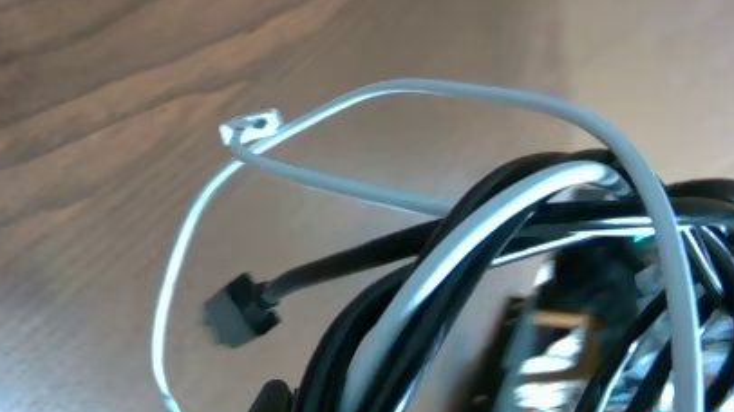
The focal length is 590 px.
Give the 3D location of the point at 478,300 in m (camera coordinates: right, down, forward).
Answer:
(0.108, 0.093, 0.589)

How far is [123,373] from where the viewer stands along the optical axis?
22.7cm

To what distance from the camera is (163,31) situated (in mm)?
237

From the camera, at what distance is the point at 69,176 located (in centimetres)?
20.3

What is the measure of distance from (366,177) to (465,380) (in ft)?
0.904

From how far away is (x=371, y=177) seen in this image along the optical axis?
393 mm

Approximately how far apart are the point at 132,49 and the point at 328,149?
5.62 inches

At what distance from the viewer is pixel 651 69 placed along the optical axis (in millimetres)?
826

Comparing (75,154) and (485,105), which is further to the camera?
(485,105)

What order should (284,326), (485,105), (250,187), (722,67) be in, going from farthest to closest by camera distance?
(722,67)
(485,105)
(284,326)
(250,187)

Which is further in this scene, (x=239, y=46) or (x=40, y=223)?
(x=239, y=46)

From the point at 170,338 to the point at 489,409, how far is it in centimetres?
39.8

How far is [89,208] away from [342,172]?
0.576 ft

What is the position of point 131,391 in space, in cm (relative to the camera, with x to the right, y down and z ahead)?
(-9.6, 7.5, 23.0)

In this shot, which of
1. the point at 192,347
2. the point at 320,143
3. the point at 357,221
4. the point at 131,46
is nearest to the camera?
the point at 131,46

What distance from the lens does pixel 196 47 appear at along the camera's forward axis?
0.827ft

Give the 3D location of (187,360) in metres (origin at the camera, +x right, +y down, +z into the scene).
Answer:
(-0.081, 0.069, 0.256)

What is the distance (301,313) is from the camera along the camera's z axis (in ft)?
1.080

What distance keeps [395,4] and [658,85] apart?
1.870ft

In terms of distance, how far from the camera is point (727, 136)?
32.89 inches

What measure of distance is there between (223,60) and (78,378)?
0.489 ft

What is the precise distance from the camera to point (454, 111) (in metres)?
0.514

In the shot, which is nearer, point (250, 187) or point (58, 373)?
point (58, 373)
